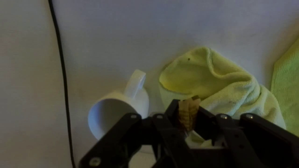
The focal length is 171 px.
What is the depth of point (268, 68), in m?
0.277
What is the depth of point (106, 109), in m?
0.275
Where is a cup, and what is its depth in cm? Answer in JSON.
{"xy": [141, 100], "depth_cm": 26.4}
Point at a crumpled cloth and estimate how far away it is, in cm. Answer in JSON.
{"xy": [222, 91], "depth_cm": 26.7}
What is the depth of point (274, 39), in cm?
26.3
